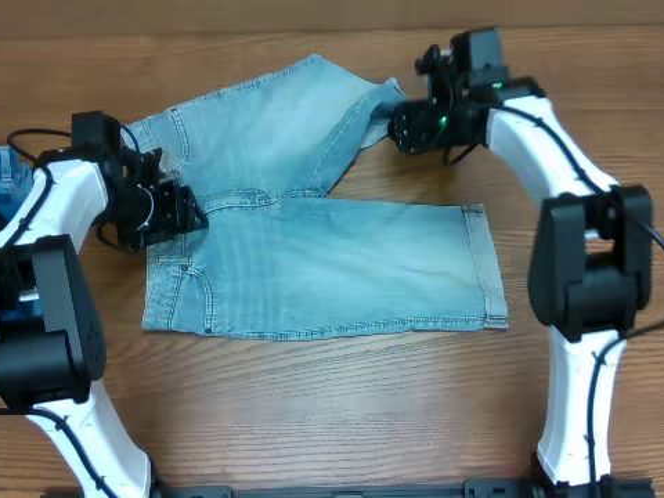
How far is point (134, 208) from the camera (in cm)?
79.4
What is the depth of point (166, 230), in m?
0.838
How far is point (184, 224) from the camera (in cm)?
84.6
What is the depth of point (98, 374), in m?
0.528
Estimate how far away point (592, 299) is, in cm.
55.7
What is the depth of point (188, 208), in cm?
85.2
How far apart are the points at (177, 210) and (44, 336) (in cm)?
35.1
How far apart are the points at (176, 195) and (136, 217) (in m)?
0.064
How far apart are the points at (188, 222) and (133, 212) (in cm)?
7.8
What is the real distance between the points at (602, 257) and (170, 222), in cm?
52.1
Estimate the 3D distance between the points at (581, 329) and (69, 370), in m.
0.441
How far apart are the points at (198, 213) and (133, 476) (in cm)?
38.3
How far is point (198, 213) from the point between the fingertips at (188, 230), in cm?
4.5
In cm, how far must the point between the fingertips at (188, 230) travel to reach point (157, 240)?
8.5
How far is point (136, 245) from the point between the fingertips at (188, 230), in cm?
8.7
